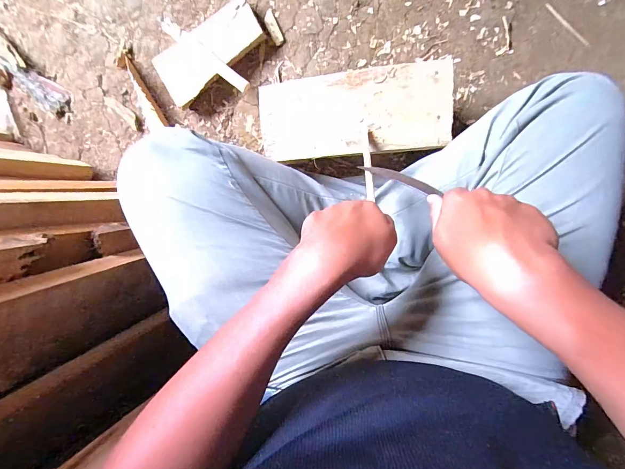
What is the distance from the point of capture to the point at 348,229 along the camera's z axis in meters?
0.295

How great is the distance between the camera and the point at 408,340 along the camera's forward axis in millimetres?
384

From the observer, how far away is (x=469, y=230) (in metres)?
0.274

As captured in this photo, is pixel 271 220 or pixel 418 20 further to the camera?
pixel 418 20

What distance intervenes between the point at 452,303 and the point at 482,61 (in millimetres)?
435

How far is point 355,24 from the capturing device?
57.5cm

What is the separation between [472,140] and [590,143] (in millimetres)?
117

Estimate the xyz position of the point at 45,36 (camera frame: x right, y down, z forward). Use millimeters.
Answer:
(-507, -377, 619)

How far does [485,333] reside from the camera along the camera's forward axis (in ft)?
1.213

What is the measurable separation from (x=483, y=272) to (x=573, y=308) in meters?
0.058

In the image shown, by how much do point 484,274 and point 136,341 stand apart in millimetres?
525

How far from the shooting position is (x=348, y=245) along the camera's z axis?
281 millimetres

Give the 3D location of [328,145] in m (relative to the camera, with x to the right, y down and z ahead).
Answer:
(0.024, -0.132, 0.492)

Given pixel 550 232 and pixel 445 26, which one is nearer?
pixel 550 232

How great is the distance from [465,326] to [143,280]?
47.3 cm

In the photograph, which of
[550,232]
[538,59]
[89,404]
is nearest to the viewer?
[550,232]

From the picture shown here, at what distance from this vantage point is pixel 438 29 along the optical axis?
567 mm

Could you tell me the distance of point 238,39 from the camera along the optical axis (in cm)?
55.7

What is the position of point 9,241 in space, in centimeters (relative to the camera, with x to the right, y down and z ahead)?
(-34.5, 0.8, 37.0)

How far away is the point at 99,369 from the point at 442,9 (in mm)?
794

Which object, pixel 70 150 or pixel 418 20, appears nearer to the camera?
pixel 418 20

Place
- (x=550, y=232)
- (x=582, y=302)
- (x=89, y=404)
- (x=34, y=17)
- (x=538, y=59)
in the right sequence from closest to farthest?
1. (x=582, y=302)
2. (x=550, y=232)
3. (x=89, y=404)
4. (x=538, y=59)
5. (x=34, y=17)

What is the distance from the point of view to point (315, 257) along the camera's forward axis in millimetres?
273
